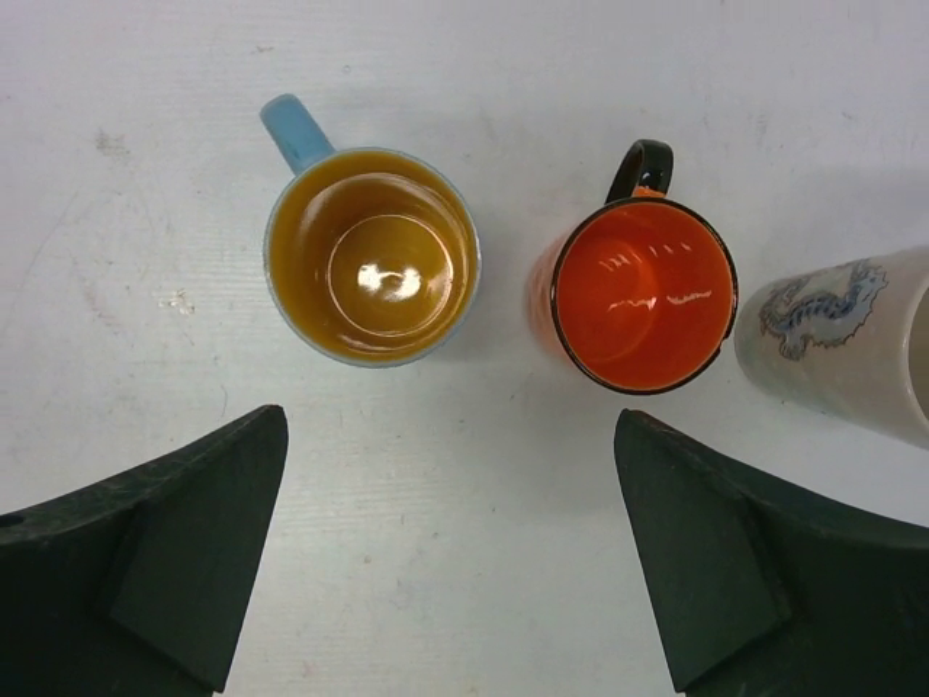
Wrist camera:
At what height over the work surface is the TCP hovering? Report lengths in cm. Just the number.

18.8

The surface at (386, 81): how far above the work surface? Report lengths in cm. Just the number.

0.0

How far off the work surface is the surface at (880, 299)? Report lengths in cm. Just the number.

11.7

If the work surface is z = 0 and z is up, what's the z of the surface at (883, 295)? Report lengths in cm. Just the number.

11.8

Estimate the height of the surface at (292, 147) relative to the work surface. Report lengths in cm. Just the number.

10.1

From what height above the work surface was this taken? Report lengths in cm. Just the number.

33.6

